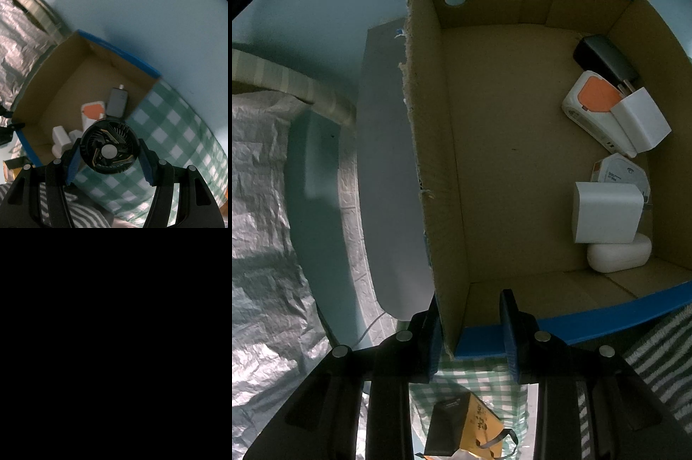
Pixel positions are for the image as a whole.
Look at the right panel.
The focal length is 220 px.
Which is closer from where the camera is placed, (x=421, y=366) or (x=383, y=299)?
(x=421, y=366)

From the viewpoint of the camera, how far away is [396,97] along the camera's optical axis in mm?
189

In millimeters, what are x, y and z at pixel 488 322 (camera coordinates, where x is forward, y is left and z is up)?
(132, -17, -60)

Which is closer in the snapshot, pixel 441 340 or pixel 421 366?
pixel 421 366

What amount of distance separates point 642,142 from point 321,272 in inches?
22.05

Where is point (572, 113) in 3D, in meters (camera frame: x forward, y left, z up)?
(0.160, -0.100, 0.109)

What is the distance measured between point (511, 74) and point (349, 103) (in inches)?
11.30

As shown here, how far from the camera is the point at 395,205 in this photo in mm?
200

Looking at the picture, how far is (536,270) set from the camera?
19.0cm

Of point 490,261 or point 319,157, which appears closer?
point 490,261

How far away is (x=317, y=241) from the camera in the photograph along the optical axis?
39.2 centimetres

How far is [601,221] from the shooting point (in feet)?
0.47

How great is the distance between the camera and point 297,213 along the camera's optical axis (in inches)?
12.86

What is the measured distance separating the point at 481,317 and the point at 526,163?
13.5 cm

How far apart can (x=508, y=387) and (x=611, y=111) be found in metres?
0.78

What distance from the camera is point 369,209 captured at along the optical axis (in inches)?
8.03

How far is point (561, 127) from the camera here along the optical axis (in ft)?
0.57
